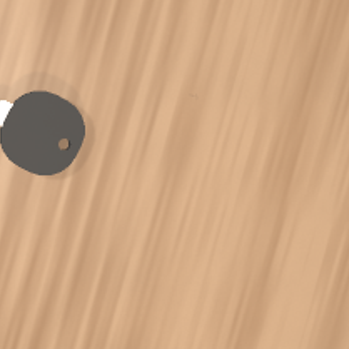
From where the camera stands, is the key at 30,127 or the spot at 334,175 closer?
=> The key at 30,127.
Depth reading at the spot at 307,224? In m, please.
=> 0.291 meters.
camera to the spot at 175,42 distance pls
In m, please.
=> 0.268 meters.
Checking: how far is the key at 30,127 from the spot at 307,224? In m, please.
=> 0.108 meters.
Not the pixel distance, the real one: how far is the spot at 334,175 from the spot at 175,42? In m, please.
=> 0.078 meters.
